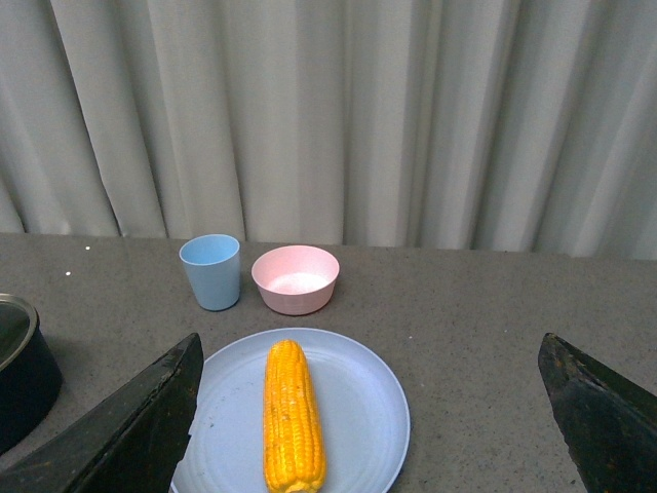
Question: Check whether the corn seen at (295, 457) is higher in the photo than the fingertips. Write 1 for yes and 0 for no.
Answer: 0

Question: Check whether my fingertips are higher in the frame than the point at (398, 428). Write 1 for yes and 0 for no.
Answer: 1

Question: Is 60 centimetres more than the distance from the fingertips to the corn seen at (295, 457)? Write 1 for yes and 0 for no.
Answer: 1

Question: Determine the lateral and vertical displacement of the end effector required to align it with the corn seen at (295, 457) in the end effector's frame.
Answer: 3.5 centimetres to the left, 23.1 centimetres down

